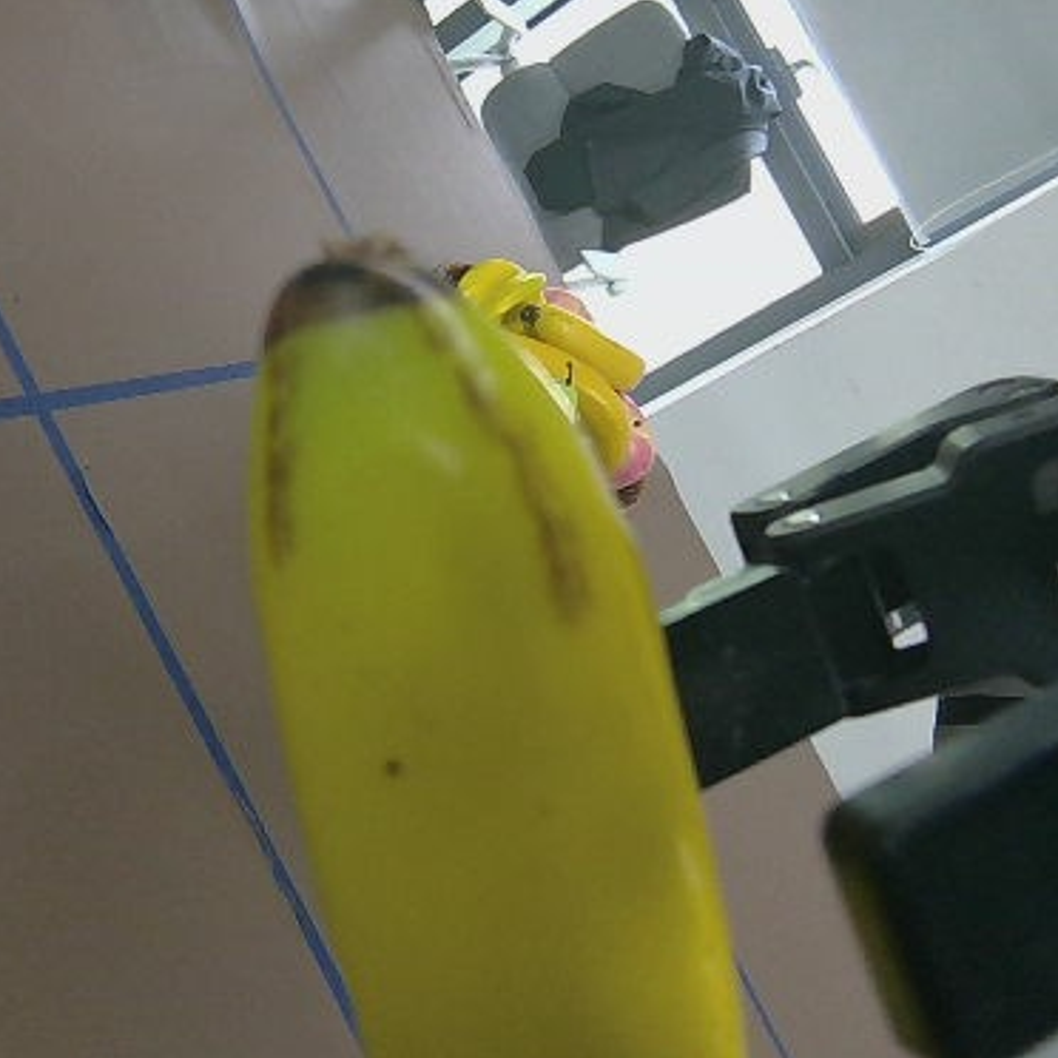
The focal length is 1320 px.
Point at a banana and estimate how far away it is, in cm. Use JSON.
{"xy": [507, 834], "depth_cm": 10.4}
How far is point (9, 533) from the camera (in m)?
0.60
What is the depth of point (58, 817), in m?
0.55
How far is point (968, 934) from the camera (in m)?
0.10
